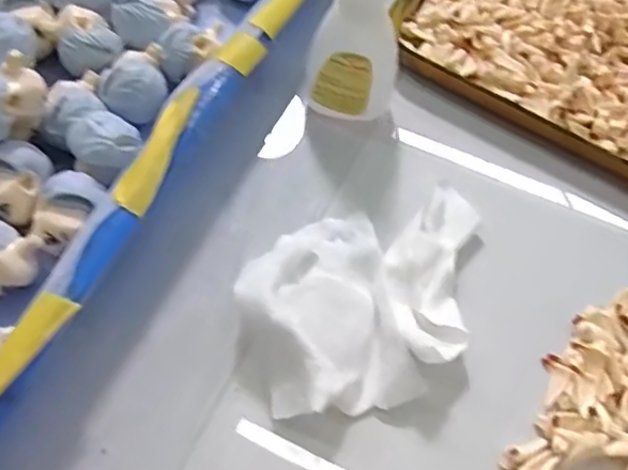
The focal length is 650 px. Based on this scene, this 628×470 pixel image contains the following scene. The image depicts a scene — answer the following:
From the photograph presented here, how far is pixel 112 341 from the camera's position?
0.657 feet

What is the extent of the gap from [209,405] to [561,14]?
21.5 centimetres

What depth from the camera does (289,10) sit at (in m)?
0.25

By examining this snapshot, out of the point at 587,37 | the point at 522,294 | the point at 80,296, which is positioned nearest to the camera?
the point at 80,296

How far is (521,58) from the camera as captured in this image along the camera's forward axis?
26.7cm

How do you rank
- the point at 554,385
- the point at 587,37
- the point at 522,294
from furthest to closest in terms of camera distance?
the point at 587,37 > the point at 522,294 > the point at 554,385

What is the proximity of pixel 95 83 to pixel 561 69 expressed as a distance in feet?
0.60

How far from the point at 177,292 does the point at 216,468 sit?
0.06 m

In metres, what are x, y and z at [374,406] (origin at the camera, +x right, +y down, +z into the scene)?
(0.019, 0.054, 0.204)

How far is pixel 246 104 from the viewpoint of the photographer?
24.1 cm

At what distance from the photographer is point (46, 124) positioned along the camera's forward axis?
0.748 ft

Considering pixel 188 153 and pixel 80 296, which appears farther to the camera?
pixel 188 153

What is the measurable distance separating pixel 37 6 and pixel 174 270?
121 mm

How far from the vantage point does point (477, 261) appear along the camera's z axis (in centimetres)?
23.5

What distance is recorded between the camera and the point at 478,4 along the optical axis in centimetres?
27.7

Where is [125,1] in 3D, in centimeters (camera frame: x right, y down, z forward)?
(-7.5, -9.3, 25.8)

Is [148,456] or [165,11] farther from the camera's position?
[165,11]

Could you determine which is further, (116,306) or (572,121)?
(572,121)

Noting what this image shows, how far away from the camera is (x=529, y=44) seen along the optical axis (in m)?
0.27

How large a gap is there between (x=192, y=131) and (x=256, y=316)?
2.69 inches

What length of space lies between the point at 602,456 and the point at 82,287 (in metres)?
0.16

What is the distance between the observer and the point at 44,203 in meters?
0.21

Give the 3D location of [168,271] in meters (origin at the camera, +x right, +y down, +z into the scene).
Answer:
(-0.049, 0.012, 0.217)
